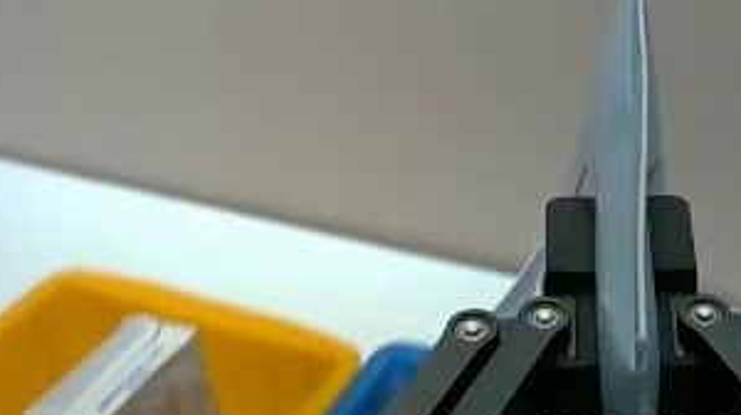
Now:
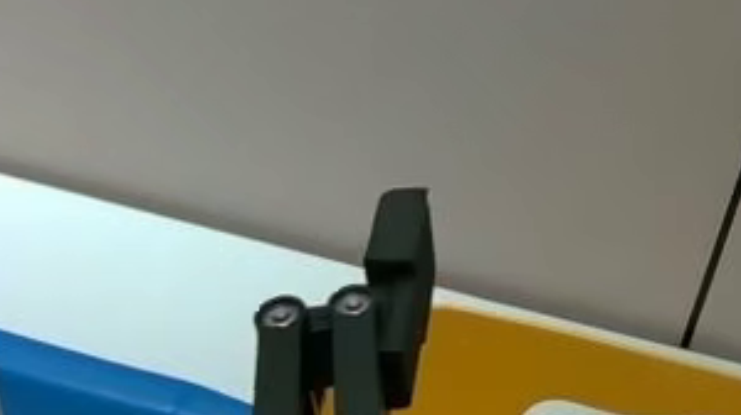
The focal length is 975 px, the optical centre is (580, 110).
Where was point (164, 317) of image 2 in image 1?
hidden
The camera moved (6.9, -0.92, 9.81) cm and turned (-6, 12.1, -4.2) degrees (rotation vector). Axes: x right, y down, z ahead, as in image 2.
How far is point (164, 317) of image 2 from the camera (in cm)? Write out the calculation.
Same point in image 1: hidden, so can't triangulate
Depth ≈ 43.9 cm
